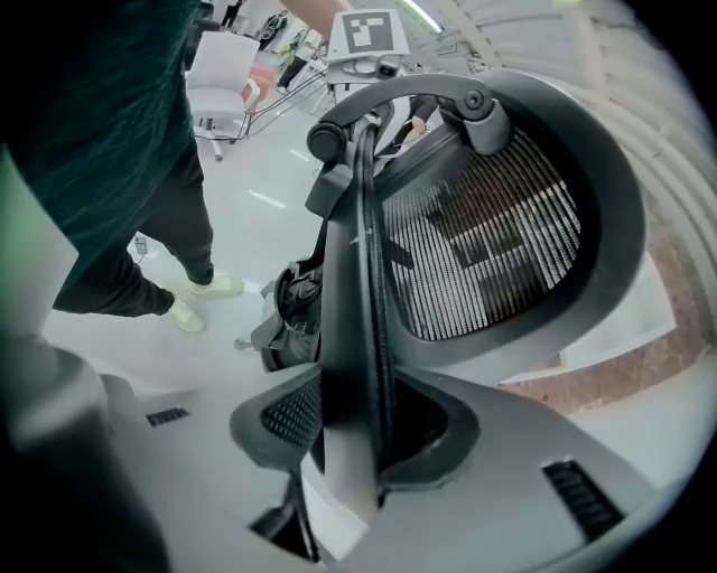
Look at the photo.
Tell me the distance between the camera and the spot at pixel (266, 218). (in centimetres) Leave out the unit.
109.3
Tell me the distance between the camera and the spot at pixel (247, 288). (in centimetres) Leave out the unit.
90.7
Tell me the distance between the camera and the spot at pixel (267, 194). (in centimetres) Leave out the unit.
114.7
Tell me the distance between the camera and the spot at pixel (210, 294). (in centimetres) Leave out the unit.
79.0
Tell me the distance between the camera and the spot at pixel (219, 313). (in centimetres) Leave out the unit.
81.3
Tell me the distance between the camera and the spot at pixel (219, 367). (in centimetres) Leave out the unit.
72.8
Estimate depth: the spot at pixel (263, 194). (in centimetres) Leave out the unit.
112.9
how far is it the spot at pixel (263, 194) to the spot at pixel (219, 367)
(in centimetres) Leave out the unit.
123.8
